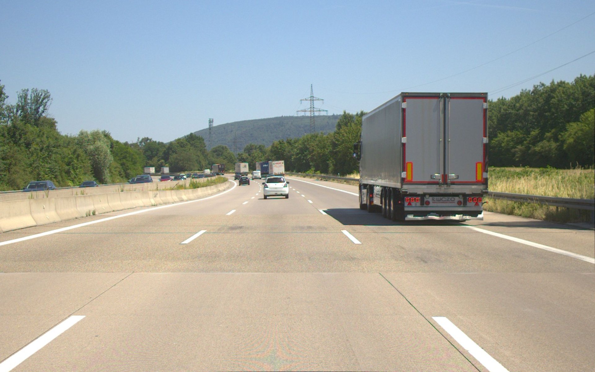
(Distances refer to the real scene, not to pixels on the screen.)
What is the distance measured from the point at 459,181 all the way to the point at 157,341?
21.7 metres

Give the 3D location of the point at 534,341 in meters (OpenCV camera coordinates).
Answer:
(2.20, 1.46, 9.78)

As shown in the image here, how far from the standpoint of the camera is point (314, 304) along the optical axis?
1238cm

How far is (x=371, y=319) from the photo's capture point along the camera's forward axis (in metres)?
11.1

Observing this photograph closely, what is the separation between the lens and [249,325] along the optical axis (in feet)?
35.2

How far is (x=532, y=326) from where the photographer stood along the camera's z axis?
35.1 feet

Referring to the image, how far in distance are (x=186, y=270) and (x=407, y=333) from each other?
22.8ft

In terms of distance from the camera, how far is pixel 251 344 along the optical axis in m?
9.50

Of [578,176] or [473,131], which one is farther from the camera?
[578,176]

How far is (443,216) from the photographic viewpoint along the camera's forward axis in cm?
3051

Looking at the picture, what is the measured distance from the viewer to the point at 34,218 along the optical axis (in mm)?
30692

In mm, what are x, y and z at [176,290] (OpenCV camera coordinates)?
(-1546, 1402, 13783)

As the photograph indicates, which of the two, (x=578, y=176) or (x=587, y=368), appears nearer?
(x=587, y=368)

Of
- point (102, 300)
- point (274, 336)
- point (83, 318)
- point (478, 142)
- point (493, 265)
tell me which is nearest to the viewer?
point (274, 336)

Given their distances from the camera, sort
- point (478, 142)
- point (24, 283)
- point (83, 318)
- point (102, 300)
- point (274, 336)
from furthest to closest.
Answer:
point (478, 142) → point (24, 283) → point (102, 300) → point (83, 318) → point (274, 336)

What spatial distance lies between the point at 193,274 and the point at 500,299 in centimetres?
518

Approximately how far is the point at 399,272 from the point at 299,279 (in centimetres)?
190

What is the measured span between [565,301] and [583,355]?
3.88 m

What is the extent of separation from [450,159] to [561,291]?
54.5ft

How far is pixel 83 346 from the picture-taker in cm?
941

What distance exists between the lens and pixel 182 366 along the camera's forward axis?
8.43 meters

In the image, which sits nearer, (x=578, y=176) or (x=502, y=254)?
(x=502, y=254)

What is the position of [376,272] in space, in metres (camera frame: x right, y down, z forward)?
(1.25, 1.39, 16.47)
